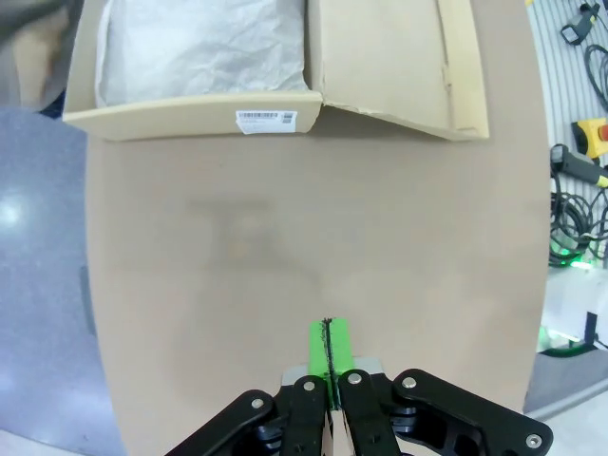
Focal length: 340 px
Is the small white barcode label near (267, 120) farther from the camera than the surface at (365, 242)?
Answer: no
Is the surface at (78, 163) farther from the camera than the surface at (566, 182)?
Answer: yes
Is the surface at (551, 97) farther from the camera than the surface at (157, 149)?
Answer: yes
Is the surface at (410, 105) farther from the camera than the surface at (262, 286)?
Answer: no
